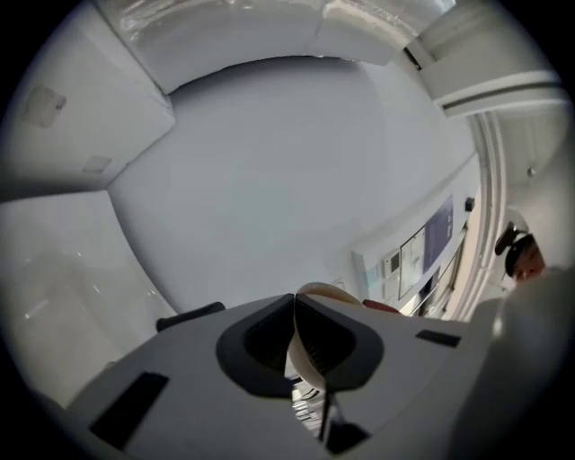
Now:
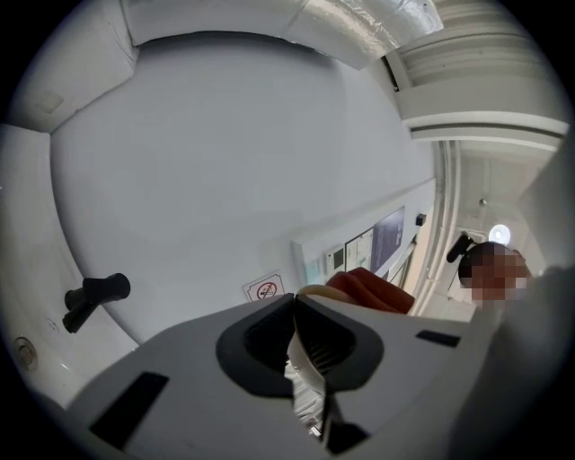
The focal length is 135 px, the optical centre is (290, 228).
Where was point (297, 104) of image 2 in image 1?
[339, 121]
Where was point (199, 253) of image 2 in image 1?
[277, 273]
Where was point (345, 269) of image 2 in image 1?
[400, 271]
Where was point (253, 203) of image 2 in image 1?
[318, 225]
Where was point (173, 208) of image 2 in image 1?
[253, 241]
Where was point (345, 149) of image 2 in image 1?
[389, 153]
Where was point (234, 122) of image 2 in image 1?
[290, 154]
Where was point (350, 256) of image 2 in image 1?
[405, 258]
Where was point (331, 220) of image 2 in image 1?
[385, 226]
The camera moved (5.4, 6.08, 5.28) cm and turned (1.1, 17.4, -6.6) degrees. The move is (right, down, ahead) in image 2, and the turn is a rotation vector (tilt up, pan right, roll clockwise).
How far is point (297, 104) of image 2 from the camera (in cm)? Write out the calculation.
In image 1: (339, 121)
Lens distortion: too large to triangulate
Estimated depth ≈ 30.8 cm
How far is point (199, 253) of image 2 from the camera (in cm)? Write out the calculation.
In image 1: (277, 273)
Lens distortion: too large to triangulate
Estimated depth ≈ 27.1 cm
